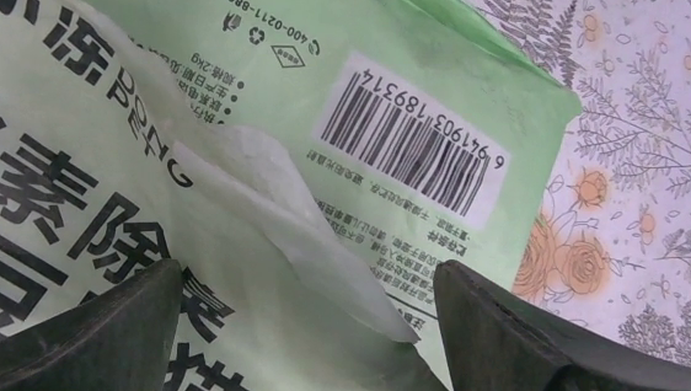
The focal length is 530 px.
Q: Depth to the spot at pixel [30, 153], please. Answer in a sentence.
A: The camera is separated from the spot at pixel [30, 153] by 13.1 centimeters.
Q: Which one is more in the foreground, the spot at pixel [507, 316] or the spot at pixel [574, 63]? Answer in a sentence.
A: Between the spot at pixel [507, 316] and the spot at pixel [574, 63], the one closer to the camera is the spot at pixel [507, 316].
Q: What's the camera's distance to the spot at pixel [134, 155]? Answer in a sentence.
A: The estimated depth of the spot at pixel [134, 155] from the camera is 13.9 centimeters.
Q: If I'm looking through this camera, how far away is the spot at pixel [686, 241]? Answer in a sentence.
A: The spot at pixel [686, 241] has a depth from the camera of 30.5 centimeters.
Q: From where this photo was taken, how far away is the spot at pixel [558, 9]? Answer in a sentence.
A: In camera coordinates, the spot at pixel [558, 9] has a depth of 26.7 centimeters.
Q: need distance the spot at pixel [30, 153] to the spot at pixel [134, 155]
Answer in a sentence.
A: Between the spot at pixel [30, 153] and the spot at pixel [134, 155], the distance is 2.6 centimeters.
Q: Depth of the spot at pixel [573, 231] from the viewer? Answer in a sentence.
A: In camera coordinates, the spot at pixel [573, 231] has a depth of 26.7 centimeters.
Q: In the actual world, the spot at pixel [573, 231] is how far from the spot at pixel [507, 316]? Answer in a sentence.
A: The spot at pixel [573, 231] and the spot at pixel [507, 316] sit about 18.4 centimeters from each other.
